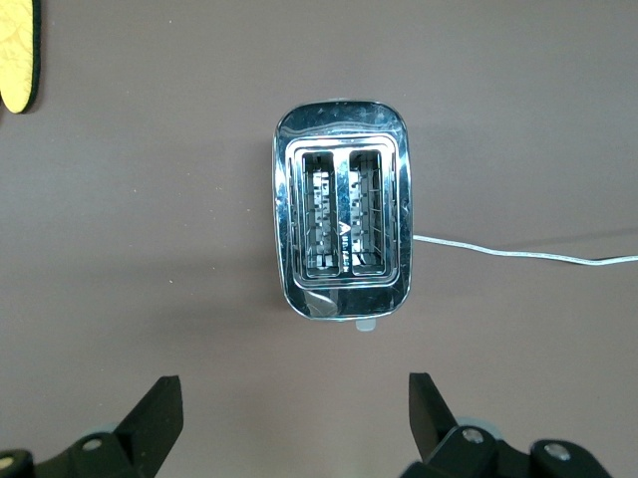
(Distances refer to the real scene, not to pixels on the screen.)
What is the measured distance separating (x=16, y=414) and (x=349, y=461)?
0.566m

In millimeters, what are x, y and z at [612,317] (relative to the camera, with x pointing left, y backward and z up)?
(-478, -627, -126)

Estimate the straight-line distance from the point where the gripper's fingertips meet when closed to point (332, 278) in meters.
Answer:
0.281

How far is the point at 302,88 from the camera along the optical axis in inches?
23.12

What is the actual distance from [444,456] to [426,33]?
0.619 meters

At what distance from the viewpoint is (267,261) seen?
61.7cm

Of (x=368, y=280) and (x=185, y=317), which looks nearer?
(x=368, y=280)

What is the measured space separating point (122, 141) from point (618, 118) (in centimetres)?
77.1

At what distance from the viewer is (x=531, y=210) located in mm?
609

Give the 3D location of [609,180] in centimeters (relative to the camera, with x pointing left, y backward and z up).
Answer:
(-45.5, -60.3, 9.5)

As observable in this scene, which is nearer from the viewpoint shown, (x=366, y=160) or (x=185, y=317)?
(x=366, y=160)

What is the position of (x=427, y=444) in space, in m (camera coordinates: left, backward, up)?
(-0.036, -0.130, -0.070)

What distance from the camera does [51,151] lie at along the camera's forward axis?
1.956 feet

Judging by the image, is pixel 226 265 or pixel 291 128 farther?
pixel 226 265

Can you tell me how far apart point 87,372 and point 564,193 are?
0.830 m

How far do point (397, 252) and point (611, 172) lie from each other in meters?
0.421

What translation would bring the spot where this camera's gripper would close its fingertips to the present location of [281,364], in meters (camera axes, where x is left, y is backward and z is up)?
(0.055, -0.473, -0.146)

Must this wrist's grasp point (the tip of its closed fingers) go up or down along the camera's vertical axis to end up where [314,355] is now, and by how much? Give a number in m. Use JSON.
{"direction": "down", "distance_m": 0.129}

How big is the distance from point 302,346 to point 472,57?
52.5 centimetres

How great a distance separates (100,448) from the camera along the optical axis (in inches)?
4.02

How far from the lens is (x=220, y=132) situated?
59.5 centimetres

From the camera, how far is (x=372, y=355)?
0.635 meters

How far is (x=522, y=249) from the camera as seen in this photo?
615mm

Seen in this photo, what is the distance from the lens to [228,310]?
62.6 centimetres

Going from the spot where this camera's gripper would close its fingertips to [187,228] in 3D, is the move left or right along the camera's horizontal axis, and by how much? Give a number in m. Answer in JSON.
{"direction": "left", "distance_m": 0.201}
